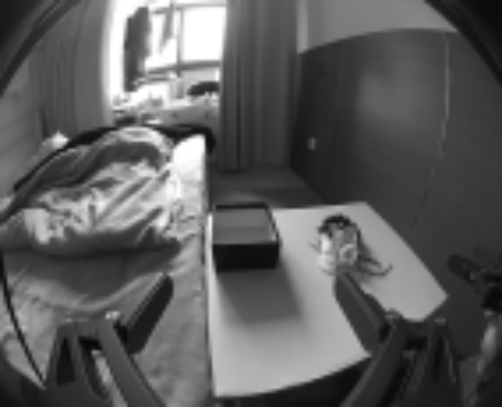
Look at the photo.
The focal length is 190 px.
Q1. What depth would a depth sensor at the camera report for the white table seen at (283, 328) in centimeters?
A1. approx. 22.5 centimeters

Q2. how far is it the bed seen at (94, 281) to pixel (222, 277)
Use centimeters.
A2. approx. 24.6 centimeters

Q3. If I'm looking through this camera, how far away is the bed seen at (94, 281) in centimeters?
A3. approx. 25.0 centimeters

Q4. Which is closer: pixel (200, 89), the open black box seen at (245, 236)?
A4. the open black box seen at (245, 236)

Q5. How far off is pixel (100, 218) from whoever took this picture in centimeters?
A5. approx. 29.1 centimeters

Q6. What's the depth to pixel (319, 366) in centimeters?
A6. approx. 17.4 centimeters

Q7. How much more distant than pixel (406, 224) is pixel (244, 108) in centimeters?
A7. approx. 78.0 centimeters

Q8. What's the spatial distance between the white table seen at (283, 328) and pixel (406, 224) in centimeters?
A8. approx. 77.2 centimeters

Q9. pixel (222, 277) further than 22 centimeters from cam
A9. yes

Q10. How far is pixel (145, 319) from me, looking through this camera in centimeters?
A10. approx. 7.0 centimeters

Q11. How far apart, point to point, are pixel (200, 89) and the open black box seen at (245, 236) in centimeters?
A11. approx. 177.2 centimeters

